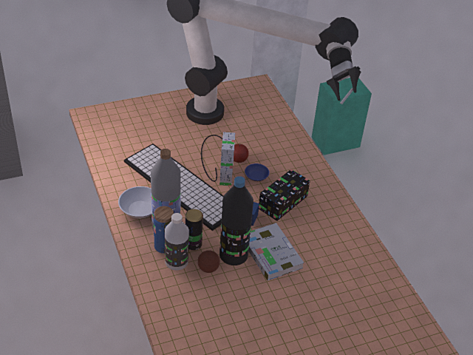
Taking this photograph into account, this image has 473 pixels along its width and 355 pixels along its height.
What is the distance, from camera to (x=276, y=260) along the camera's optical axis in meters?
2.273

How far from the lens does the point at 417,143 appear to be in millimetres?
4078

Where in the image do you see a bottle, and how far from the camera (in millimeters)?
[236,223], 2160 millimeters

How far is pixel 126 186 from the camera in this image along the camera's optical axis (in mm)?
2509

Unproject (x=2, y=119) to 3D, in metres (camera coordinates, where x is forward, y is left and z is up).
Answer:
(3.463, 1.065, 0.264)

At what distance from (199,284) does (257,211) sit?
0.331 m

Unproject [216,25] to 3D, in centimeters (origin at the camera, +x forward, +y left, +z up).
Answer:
(483.4, 12.9, 96.5)

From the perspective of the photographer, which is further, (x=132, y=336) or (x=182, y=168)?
(x=132, y=336)

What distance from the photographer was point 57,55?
449.7 cm

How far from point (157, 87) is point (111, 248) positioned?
48.48 inches

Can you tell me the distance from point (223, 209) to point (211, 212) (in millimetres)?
263

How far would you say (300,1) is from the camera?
3632 mm

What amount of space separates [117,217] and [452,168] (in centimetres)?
215.9

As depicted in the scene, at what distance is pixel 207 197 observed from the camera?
246.7 cm

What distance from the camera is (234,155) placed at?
2.585 metres

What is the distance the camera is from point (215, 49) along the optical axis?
15.209 ft

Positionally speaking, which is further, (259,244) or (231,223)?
(259,244)

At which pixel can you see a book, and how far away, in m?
(273, 252), 2.296 m

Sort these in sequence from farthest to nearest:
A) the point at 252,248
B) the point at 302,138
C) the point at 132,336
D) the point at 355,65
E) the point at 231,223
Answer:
the point at 355,65 → the point at 132,336 → the point at 302,138 → the point at 252,248 → the point at 231,223
